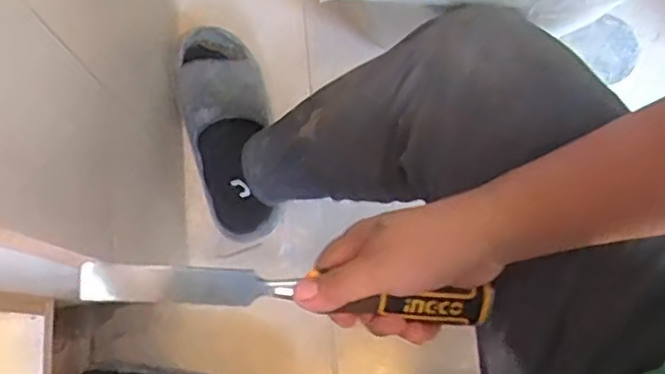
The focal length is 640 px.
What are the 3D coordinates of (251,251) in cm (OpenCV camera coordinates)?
(-10.5, 8.3, 83.4)

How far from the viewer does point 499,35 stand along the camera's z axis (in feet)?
1.493

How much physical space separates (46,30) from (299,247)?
0.448 meters

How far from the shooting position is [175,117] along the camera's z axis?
2.744 ft

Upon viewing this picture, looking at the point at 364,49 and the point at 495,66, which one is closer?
the point at 495,66

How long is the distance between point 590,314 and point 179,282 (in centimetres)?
28.1

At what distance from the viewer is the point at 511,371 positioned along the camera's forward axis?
1.555 feet

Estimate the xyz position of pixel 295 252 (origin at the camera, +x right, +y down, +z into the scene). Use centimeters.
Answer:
(-4.8, 8.5, 83.8)

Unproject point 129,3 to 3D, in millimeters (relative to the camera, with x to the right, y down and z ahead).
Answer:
(-237, -214, 742)

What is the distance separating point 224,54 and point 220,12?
0.193 metres

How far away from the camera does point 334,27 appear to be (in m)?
0.892

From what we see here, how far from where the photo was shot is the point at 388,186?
0.567 meters

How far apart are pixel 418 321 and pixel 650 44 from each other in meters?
0.617

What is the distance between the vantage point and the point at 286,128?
0.681 metres

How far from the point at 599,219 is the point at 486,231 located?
0.071 metres

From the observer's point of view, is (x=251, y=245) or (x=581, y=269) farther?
(x=251, y=245)

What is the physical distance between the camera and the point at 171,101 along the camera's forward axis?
2.708 feet

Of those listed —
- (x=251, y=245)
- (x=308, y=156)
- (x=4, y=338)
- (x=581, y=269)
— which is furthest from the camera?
(x=251, y=245)

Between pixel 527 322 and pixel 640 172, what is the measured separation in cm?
14.6

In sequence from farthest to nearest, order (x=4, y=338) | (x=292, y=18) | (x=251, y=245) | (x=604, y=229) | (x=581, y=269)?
(x=292, y=18) → (x=251, y=245) → (x=4, y=338) → (x=581, y=269) → (x=604, y=229)

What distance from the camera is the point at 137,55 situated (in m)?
0.754

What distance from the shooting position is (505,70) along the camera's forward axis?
447 mm

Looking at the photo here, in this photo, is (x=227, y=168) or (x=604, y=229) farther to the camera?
(x=227, y=168)
